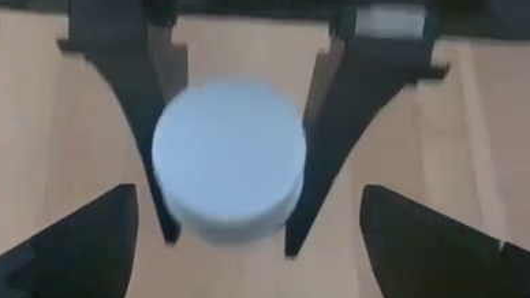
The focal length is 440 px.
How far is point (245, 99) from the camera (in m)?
0.114
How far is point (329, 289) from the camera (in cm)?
25.4
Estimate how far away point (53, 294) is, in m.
0.066
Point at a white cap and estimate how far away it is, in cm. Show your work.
Pixel: (228, 145)
Edge pixels: (228, 81), (228, 244)
Span in the image = 244 − 81 = 163 px
Real span ≈ 4.1 cm
Distance from the camera = focal length × real span ÷ span in the image = 440 × 4.1 ÷ 163 = 11.1 cm
